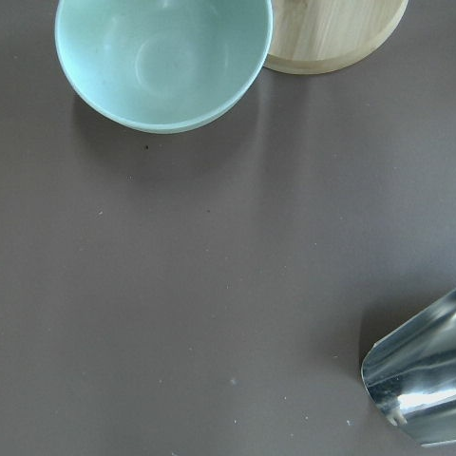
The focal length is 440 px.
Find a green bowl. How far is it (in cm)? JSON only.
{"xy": [161, 57], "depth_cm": 32.2}
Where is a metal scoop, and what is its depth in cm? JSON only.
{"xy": [445, 381], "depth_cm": 27.0}
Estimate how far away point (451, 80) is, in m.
0.310
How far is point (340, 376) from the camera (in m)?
0.296
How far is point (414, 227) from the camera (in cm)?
30.2
